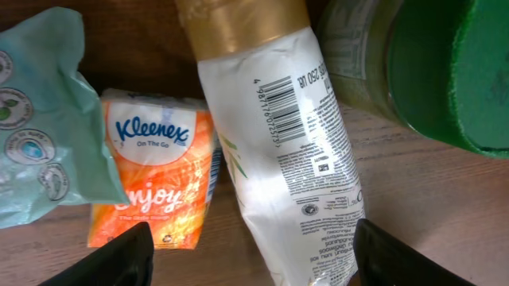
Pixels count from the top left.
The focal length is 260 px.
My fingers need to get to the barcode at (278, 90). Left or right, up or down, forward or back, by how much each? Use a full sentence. The move that takes the tool tip to the barcode at (278, 90), in its own frame, is 0.9 centimetres to the right, 4.8 centimetres up and 2.2 centimetres forward.
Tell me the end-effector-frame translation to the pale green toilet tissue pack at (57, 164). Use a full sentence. To bring the fingertips to the pale green toilet tissue pack, the gripper must move 7.3 centimetres to the left, 2.3 centimetres up and 1.1 centimetres forward.
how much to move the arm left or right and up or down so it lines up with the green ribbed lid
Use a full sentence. To aim the arm at the green ribbed lid, jog it 4.9 centimetres to the right and 6.2 centimetres up.
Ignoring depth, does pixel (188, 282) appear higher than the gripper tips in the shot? No.
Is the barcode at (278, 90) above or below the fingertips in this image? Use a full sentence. The barcode at (278, 90) appears above the fingertips in the image.
